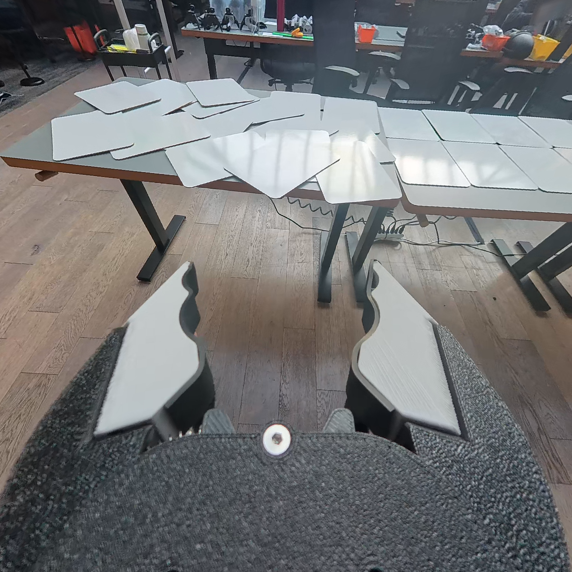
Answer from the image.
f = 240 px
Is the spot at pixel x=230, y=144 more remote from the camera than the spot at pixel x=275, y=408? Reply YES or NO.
NO.
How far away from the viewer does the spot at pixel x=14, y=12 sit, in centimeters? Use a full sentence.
In this image, the depth of the spot at pixel x=14, y=12 is roughly 302.6 cm.
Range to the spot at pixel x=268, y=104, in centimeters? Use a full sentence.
The distance between the lens and the spot at pixel x=268, y=104 is 102.7 cm.
